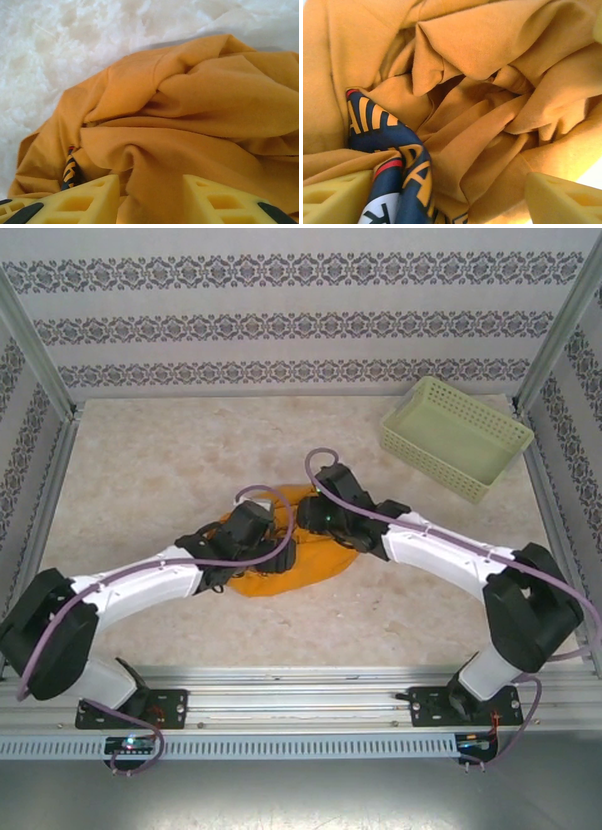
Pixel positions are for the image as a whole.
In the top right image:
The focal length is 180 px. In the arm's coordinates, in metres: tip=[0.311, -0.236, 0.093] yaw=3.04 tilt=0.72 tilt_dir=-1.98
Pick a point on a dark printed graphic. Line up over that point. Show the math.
Dark printed graphic: pixel (392, 138)
Where the gripper would land: (445, 177)
Offset right in the picture ~ -0.031 m
Offset up in the picture ~ 0.020 m
Picture right, in the arm's axes = (cos(yaw), sin(yaw)) = (cos(3.04), sin(3.04)) = (-0.995, 0.101)
Picture up, in the arm's axes = (-sin(yaw), cos(yaw)) = (-0.101, -0.995)
Move = offset right * picture right + offset up * picture up = -0.031 * (-0.995, 0.101) + 0.020 * (-0.101, -0.995) = (0.029, -0.023) m
New position = tip + move = (0.311, -0.236) + (0.029, -0.023) = (0.340, -0.259) m
Length of the move = sqrt(0.029**2 + (-0.023)**2) = 0.037 m
Lined up to begin with (within 0.02 m)? 0.037 >= 0.02, so no
